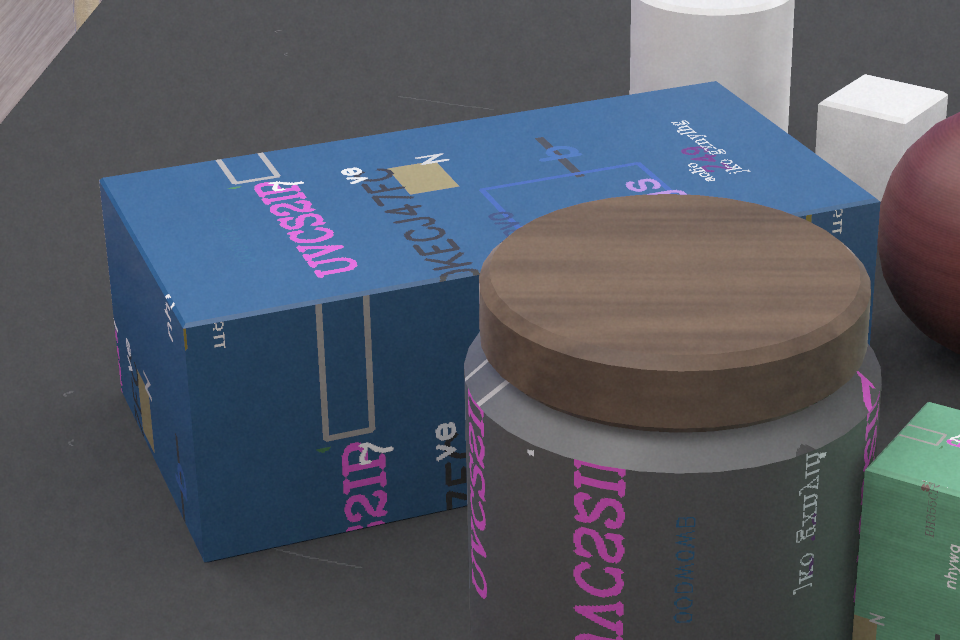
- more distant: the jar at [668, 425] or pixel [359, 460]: pixel [359, 460]
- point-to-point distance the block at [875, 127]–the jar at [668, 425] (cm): 29.4
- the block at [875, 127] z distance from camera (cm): 63.5
